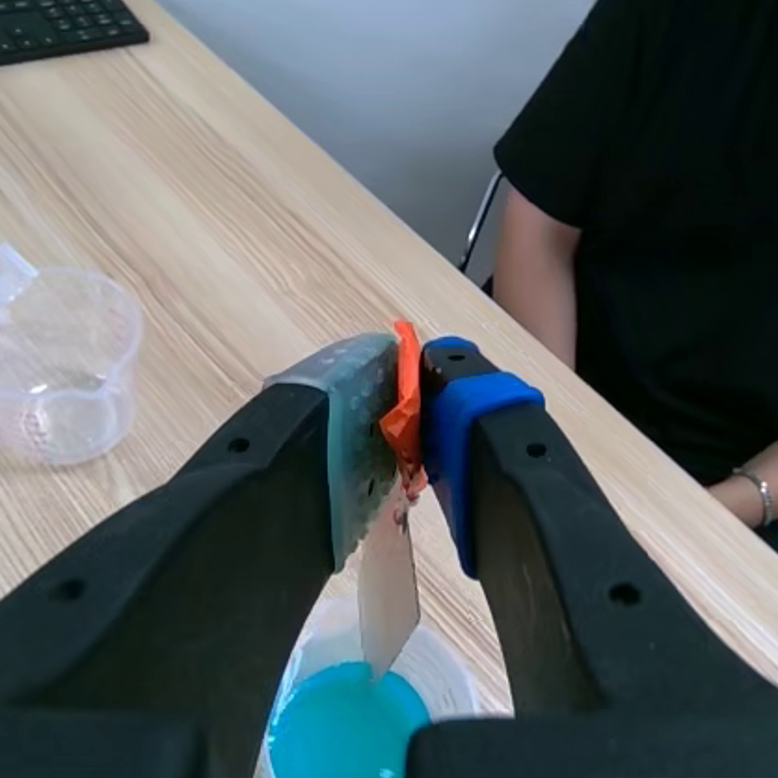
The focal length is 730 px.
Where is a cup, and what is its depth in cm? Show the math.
Location: (41, 341)
Edges: (19, 453), (61, 268)
Apparent size = √((61 - 19)² + (453 - 268)²) = 190 px
Real size ≈ 10.6 cm
Distance = focal length · real size / apparent size = 730 · 10.6 / 190 = 40.7 cm
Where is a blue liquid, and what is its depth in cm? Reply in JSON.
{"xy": [339, 734], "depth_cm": 36.1}
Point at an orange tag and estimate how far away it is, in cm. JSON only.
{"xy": [401, 425], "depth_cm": 11.8}
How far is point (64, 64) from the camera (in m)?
0.662
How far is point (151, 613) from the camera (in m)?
0.065
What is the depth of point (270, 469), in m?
0.085
